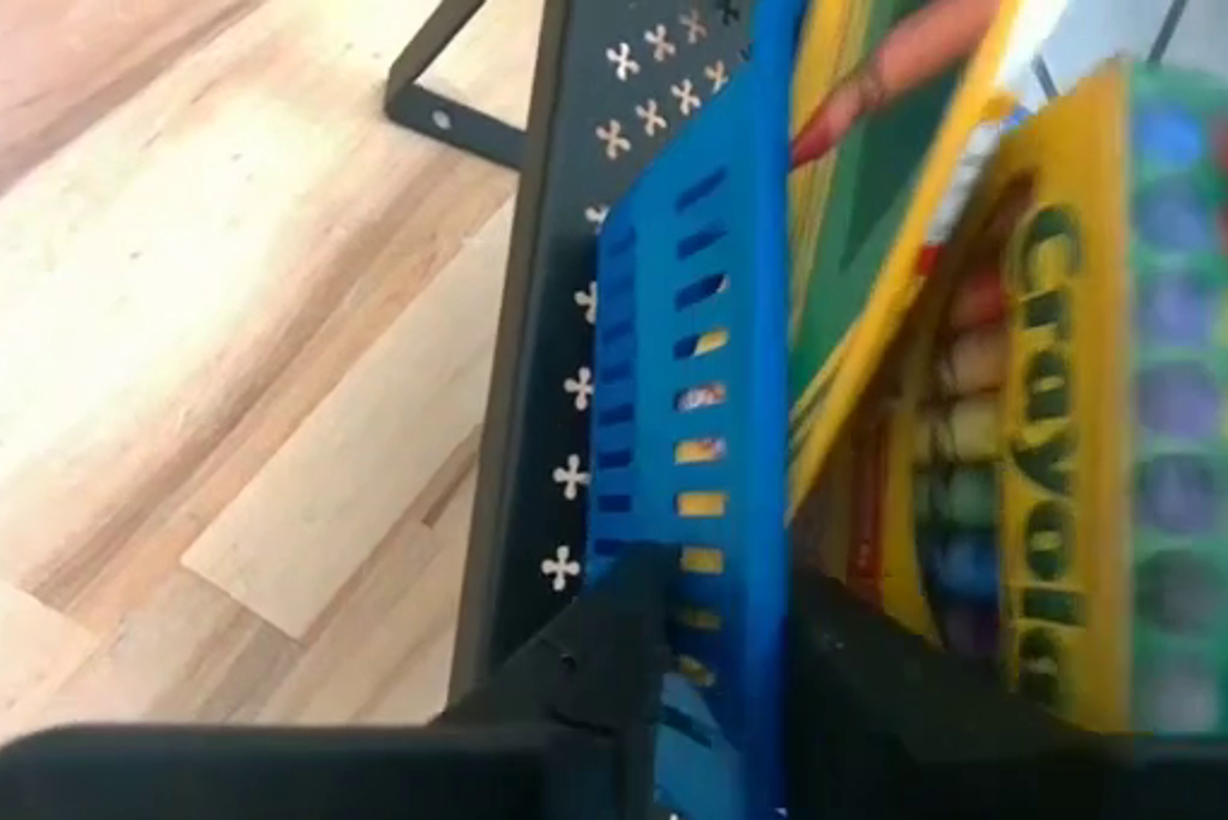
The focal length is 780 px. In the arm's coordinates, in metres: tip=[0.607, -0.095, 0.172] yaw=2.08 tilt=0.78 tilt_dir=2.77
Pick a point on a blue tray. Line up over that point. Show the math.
Blue tray: pixel (702, 412)
Where the gripper would land: (722, 570)
Offset right in the image ≈ -0.007 m
Offset up in the image ≈ 0.021 m
Image right, in the arm's axes = (cos(yaw), sin(yaw)) = (cos(2.08), sin(2.08)) = (-0.487, 0.873)
Image up, in the arm's axes = (-sin(yaw), cos(yaw)) = (-0.873, -0.487)
Move = offset right × image right + offset up × image up = -0.007 × (-0.487, 0.873) + 0.021 × (-0.873, -0.487) = (-0.015, -0.016) m
Target = tip + move = (0.607, -0.095) + (-0.015, -0.016) = (0.592, -0.111) m
Length of the move = √((-0.015)² + (-0.016)²) = 0.022 m
Lined up to begin with (within 0.02 m)? 0.022 ≥ 0.02, so no
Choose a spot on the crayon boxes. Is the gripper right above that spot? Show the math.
Crayon boxes: pixel (1065, 412)
Where the gripper would land: (722, 570)
Offset right in the image ≈ 0.001 m
Offset up in the image ≈ 0.017 m
Image right, in the arm's axes = (cos(yaw), sin(yaw)) = (cos(2.08), sin(2.08)) = (-0.487, 0.873)
Image up, in the arm's axes = (-sin(yaw), cos(yaw)) = (-0.873, -0.487)
Move = offset right × image right + offset up × image up = 0.001 × (-0.487, 0.873) + 0.017 × (-0.873, -0.487) = (-0.015, -0.007) m
Target = tip + move = (0.607, -0.095) + (-0.015, -0.007) = (0.592, -0.102) m
Length of the move = √((-0.015)² + (-0.007)²) = 0.017 m
Lined up (within 0.02 m)? 0.017 < 0.02, so yes
